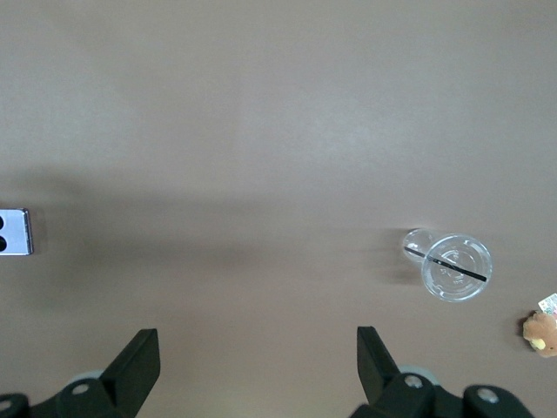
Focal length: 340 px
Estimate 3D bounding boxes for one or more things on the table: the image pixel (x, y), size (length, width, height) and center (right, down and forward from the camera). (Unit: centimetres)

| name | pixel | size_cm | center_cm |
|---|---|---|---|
| clear glass | [456, 267] | [9.5, 9.1, 17.3] | [25.3, 7.7, 52.0] |

